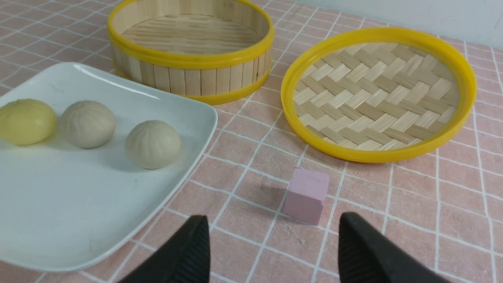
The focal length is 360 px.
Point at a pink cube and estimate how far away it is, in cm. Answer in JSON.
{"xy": [305, 194], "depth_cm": 31.1}
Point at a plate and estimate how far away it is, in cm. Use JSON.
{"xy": [58, 220], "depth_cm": 30.7}
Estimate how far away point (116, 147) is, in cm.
37.7
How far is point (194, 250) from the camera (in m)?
0.10
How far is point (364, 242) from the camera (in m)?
0.09
